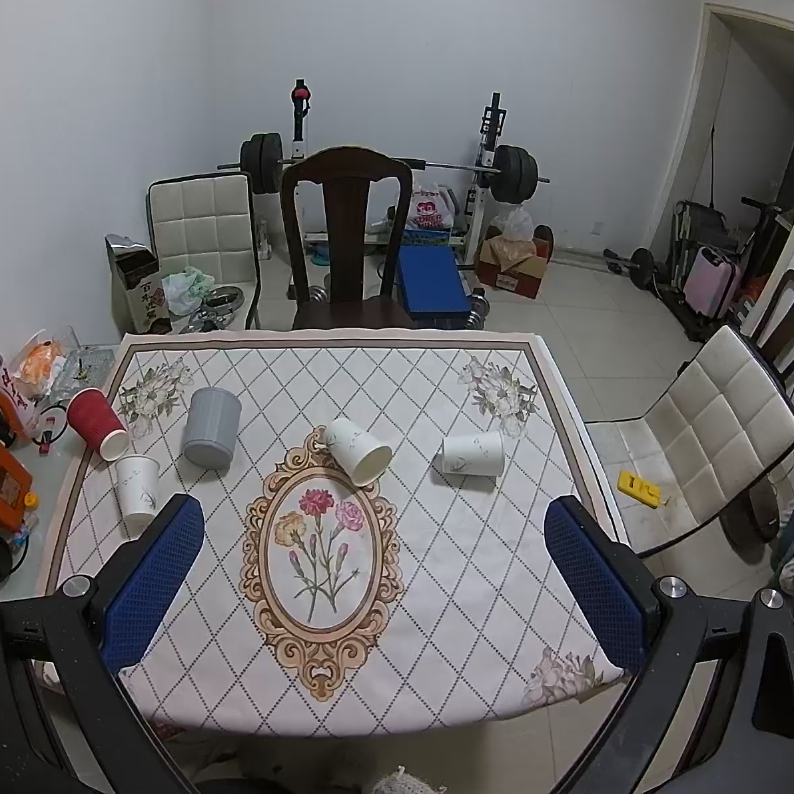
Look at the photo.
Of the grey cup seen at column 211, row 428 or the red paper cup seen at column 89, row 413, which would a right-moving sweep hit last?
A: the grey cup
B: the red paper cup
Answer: A
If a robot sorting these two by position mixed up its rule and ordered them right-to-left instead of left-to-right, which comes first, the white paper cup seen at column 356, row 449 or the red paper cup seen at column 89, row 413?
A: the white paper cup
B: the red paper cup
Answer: A
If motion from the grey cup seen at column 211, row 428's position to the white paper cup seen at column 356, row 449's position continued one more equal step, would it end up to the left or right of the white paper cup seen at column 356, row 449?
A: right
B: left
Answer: A
